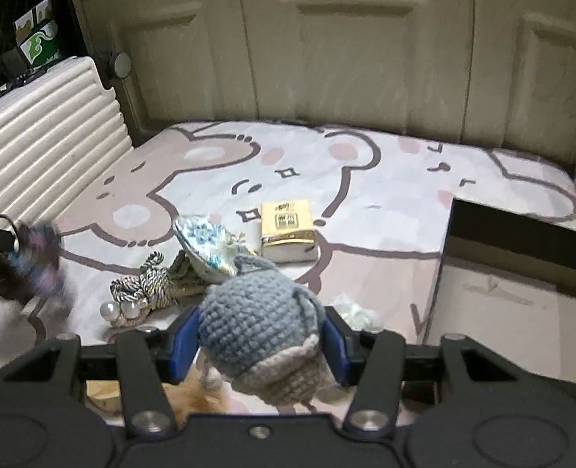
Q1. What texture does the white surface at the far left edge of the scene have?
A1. Ridged, with parallel slats

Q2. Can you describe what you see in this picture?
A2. My black gripper is at a bunched grey object, with a small yellow packet, a blue-and-white item, a braided piece with round beads and a dark-sided open box around it.

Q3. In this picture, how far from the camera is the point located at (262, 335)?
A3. 0.106 meters.

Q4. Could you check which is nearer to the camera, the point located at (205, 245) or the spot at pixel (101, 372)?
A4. The spot at pixel (101, 372).

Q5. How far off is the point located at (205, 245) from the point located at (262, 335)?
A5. 0.147 meters.

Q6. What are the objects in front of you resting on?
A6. They are resting on a pale surface with large beige-pink shapes outlined in a darker colour.

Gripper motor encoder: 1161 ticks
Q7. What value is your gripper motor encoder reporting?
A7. My gripper motor encoder is reporting 1161 ticks.

